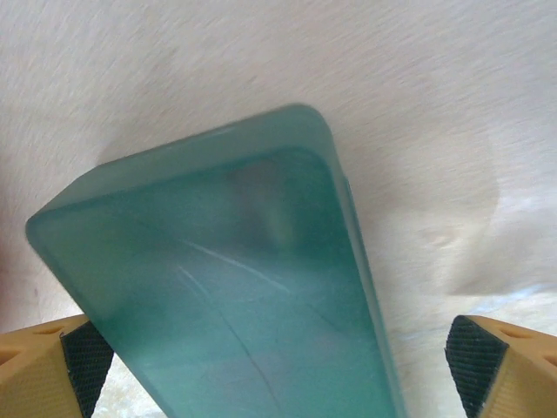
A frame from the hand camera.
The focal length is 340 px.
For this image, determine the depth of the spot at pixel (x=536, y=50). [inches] ~2.6 in
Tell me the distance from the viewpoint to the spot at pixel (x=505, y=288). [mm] ~97 mm
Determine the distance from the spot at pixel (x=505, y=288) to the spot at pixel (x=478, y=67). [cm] ~6.4 cm
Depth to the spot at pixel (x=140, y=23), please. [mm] ~71 mm
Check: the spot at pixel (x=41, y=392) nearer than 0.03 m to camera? no
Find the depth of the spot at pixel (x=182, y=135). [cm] ~8.3 cm
